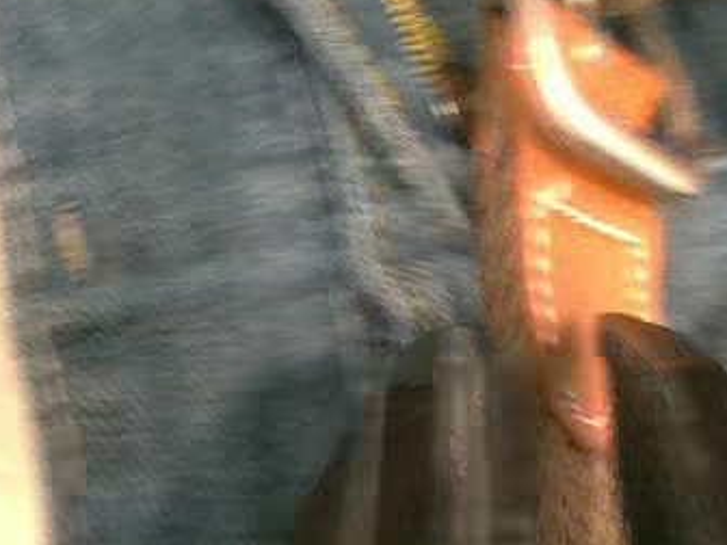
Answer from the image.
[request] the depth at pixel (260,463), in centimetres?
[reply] 10.7 cm
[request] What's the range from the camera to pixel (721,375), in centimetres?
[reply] 7.6 cm
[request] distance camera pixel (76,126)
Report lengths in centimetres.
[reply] 12.6 cm
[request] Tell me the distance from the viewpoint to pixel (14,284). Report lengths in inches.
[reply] 4.7 in
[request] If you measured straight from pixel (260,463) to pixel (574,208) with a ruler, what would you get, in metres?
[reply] 0.051 m
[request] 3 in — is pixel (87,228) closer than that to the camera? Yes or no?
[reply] no
